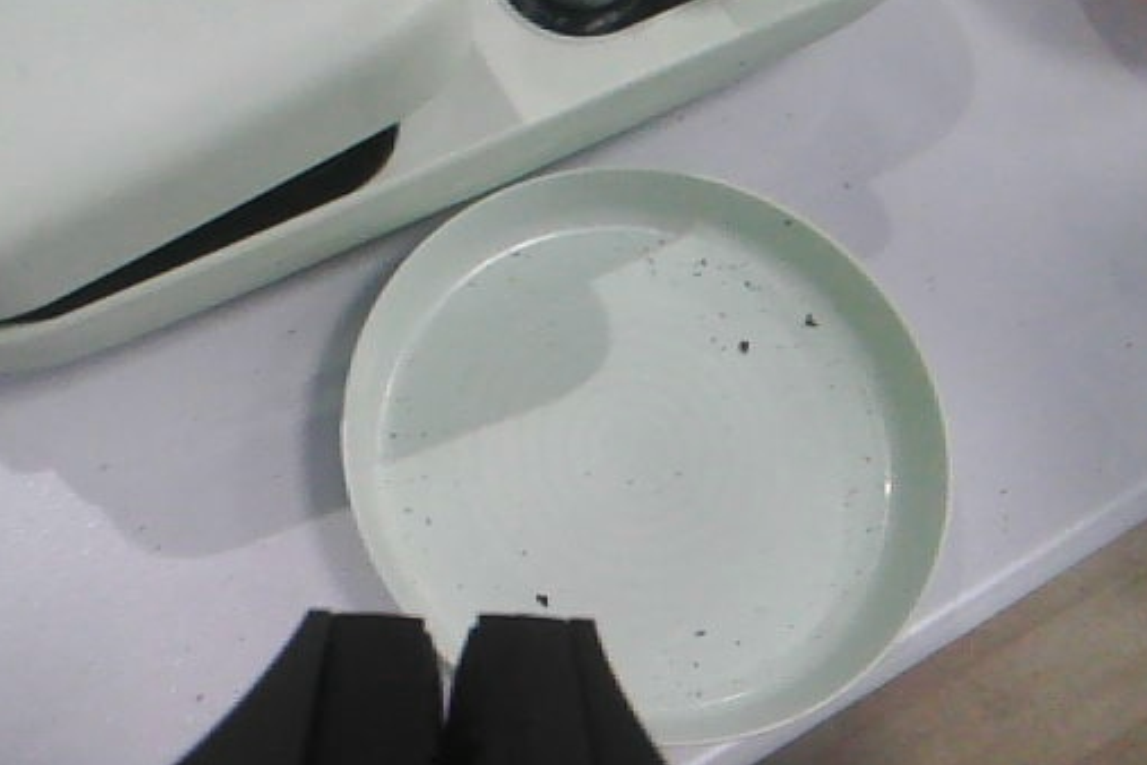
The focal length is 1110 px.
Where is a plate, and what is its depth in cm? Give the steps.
Position in the image: (643, 413)
Opposite edges: (362, 331), (935, 560)
Size in pixels = sqrt((935 - 362)^2 + (560 - 331)^2) = 617 px
Actual size: about 18.8 cm
Depth = focal length * actual size / size in pixels = 1110 * 18.8 / 617 = 33.8 cm
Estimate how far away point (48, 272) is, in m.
0.273
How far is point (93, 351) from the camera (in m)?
0.327
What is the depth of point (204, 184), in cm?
27.4
